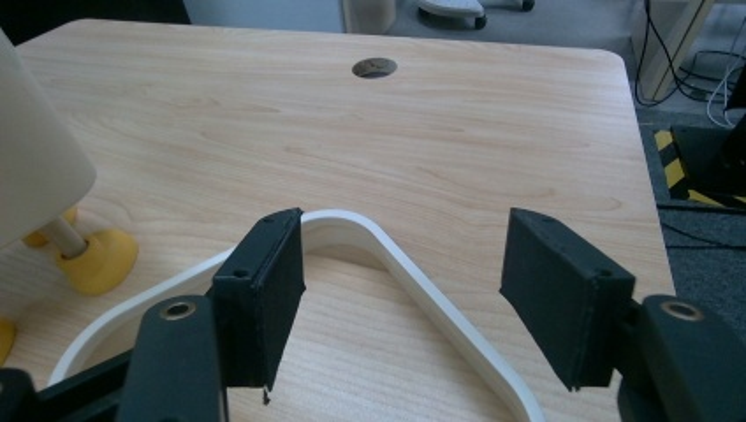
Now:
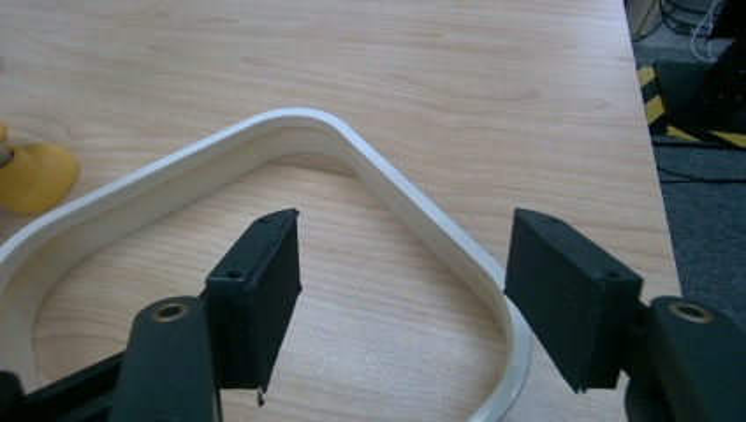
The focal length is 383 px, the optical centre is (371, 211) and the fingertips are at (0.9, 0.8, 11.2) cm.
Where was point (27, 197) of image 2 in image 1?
[94, 279]
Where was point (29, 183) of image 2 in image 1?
[97, 267]
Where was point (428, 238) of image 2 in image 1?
[449, 335]
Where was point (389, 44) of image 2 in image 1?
[417, 138]
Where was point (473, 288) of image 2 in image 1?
[496, 391]
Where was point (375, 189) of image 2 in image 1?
[402, 283]
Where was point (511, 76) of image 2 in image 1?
[529, 173]
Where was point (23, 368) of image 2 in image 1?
out of view
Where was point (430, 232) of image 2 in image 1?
[448, 329]
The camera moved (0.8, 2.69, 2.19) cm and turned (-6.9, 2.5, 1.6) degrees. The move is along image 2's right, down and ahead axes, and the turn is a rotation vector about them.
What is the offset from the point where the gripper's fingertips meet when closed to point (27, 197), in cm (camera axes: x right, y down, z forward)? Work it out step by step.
Same point in image 1: (94, 279)
Lens distortion: small
With the camera's turn undone = (94, 279) rotated by (6.9, -2.5, -1.6) degrees = (74, 242)
Shift in x = 74 − 27 = 47 px
Pixels from centre = 74 − 371 = -297 px
Depth = (focal length × move right − pixels from centre × move ahead) ÷ shift = (383 × 0.8 − (-297) × 2.19) ÷ 47 = (306.4 − (-650.43)) ÷ 47 = 956.83 ÷ 47 = 20.4 cm
Right of the camera ≈ -18.6 cm
Down from the camera ≈ -0.7 cm
Offset = (right, down, depth) − fingertips = (-18.6, -0.7, 20.4) − (0.9, 0.8, 11.2) = (-19.5, -1.5, 9.2) cm
Is that point where the fingertips would close? no
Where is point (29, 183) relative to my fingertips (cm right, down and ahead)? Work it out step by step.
Same point in image 1: (97, 267)
Lens distortion: small
With the camera's turn undone = (97, 267) rotated by (6.9, -2.5, -1.6) degrees = (75, 230)
Shift in y = 230 − 183 = 47 px
Pixels from centre = 230 − 211 = 19 px
Depth = (focal length × move down − pixels from centre × move ahead) ÷ shift = (383 × 2.69 − 19 × 2.19) ÷ 47 = (1030.27 − 41.61) ÷ 47 = 988.66 ÷ 47 = 21.0 cm
Right of the camera ≈ -19.0 cm
Down from the camera ≈ -1.6 cm
Offset = (right, down, depth) − fingertips = (-19.0, -1.6, 21.0) − (0.9, 0.8, 11.2) = (-19.9, -2.4, 9.8) cm
Is that point where the fingertips would close? no
